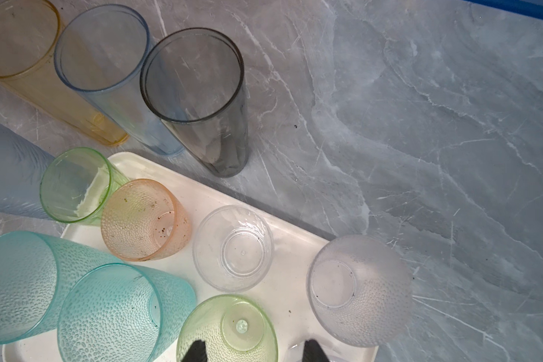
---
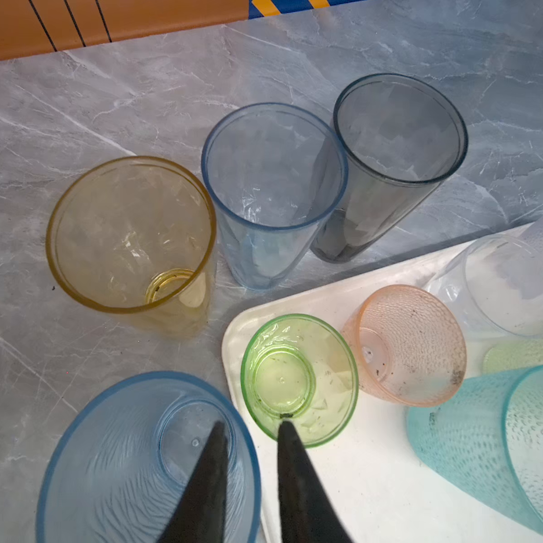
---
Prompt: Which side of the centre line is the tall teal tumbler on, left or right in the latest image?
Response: right

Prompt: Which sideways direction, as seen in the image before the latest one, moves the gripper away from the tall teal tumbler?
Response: right

